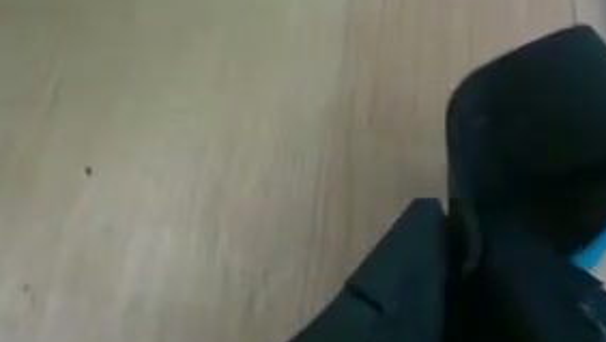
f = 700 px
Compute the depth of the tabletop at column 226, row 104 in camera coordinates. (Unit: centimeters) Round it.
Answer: Its depth is about 12 centimeters.
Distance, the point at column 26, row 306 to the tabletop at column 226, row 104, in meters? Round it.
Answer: About 0.04 meters, straight-line.
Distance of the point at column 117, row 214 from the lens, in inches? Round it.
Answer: The camera is 4 inches from the point at column 117, row 214.
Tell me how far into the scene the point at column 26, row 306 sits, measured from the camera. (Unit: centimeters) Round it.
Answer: The camera is 10 centimeters from the point at column 26, row 306.
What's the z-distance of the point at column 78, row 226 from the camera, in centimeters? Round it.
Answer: That's 11 centimeters.
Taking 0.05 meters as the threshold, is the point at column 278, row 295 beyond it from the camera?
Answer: Yes.
